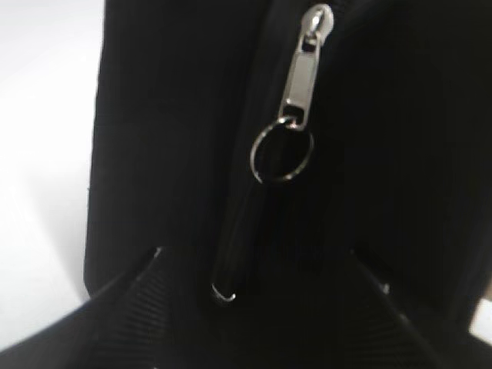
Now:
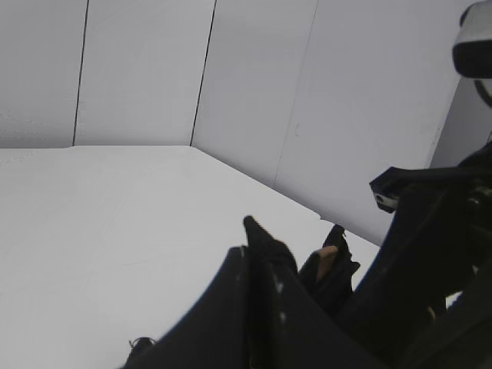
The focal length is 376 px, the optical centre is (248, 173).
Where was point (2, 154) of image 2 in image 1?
out of view
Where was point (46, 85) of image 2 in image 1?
out of view
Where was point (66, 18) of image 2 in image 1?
out of view
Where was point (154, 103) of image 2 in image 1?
out of view
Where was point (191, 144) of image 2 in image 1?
out of view
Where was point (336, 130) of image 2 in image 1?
out of view
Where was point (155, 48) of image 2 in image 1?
out of view
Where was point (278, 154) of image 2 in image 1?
out of view
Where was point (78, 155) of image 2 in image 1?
out of view
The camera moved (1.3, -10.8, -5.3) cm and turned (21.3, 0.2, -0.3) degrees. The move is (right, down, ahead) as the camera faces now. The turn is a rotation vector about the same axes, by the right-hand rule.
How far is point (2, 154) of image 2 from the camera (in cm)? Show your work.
In image 1: out of view, so can't triangulate
Depth by eye ~ 71.5 cm
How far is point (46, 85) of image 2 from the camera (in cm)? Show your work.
In image 1: out of view, so can't triangulate
Depth by eye ~ 73.8 cm
